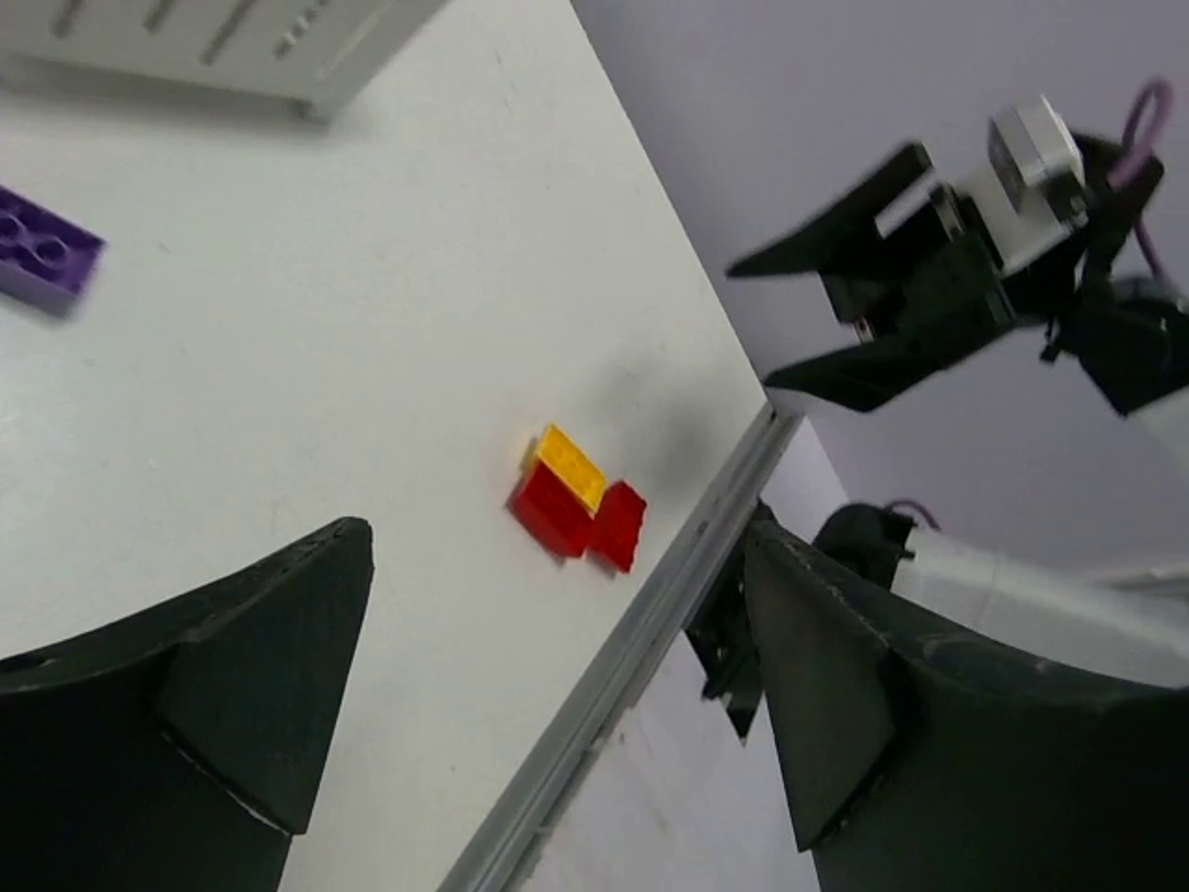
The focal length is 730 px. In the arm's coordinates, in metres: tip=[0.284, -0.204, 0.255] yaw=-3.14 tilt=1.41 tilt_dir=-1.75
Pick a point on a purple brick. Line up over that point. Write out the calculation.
Purple brick: pixel (41, 251)
Going straight down, the gripper lands at: (134, 662)
Gap right in the picture ≈ -0.081 m
Gap up in the picture ≈ 0.152 m
Picture right, in the arm's axes = (cos(yaw), sin(yaw)) = (cos(-3.14), sin(-3.14)) = (-1.000, -0.002)
Picture up, in the arm's axes = (-sin(yaw), cos(yaw)) = (0.002, -1.000)
Move = gap right · picture right + gap up · picture up = -0.081 · (-1.000, -0.002) + 0.152 · (0.002, -1.000) = (0.081, -0.152) m
New position = tip + move = (0.284, -0.204) + (0.081, -0.152) = (0.365, -0.356) m
Length of the move = √(0.081² + (-0.152)²) = 0.172 m
Lined up already (within 0.02 m)? 0.172 ≥ 0.02, so no
